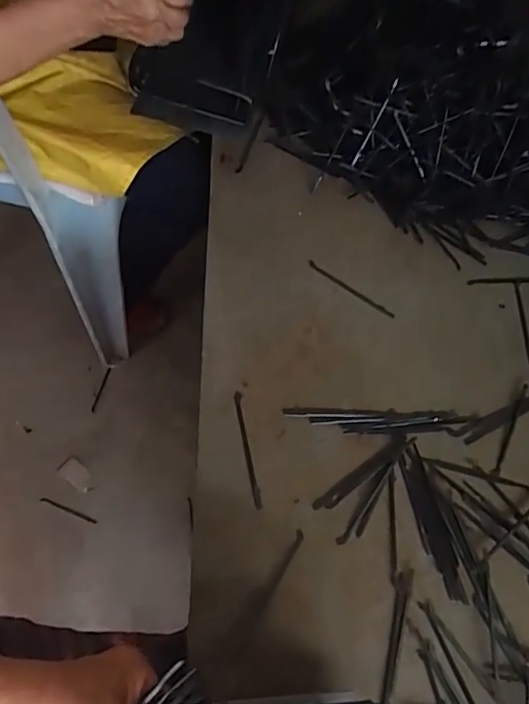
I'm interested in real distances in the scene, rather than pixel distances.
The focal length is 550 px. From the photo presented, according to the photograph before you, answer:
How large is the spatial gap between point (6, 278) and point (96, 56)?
56.3 centimetres

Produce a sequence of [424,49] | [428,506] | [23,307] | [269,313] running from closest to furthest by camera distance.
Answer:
[428,506] → [269,313] → [424,49] → [23,307]

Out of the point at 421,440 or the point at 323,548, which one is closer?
the point at 323,548

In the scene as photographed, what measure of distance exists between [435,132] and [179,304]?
55.4 centimetres

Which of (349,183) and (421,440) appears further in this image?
(349,183)

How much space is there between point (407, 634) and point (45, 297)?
0.954 meters

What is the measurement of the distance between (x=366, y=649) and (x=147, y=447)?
640 millimetres

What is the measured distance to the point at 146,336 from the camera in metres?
1.102

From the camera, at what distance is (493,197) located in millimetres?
687

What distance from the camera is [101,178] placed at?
2.285 feet

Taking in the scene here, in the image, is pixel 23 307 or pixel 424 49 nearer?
pixel 424 49

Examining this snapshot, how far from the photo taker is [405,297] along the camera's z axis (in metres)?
0.616

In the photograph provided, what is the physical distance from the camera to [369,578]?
45.3cm

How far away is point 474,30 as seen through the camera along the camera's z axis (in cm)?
66.8

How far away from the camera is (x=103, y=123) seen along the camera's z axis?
28.39 inches

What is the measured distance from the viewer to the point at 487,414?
0.551 metres

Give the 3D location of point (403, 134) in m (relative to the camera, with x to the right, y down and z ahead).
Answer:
(0.173, -0.271, 0.680)

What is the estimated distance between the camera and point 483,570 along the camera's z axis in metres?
0.464

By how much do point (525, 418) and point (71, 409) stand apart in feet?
2.557

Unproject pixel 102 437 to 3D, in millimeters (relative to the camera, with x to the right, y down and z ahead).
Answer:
(-297, 157, 1002)

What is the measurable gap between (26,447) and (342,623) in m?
0.737

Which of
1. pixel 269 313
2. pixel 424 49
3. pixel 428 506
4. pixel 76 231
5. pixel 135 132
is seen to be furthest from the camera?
pixel 76 231

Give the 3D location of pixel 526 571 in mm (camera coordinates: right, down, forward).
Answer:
(225, 189, 470)
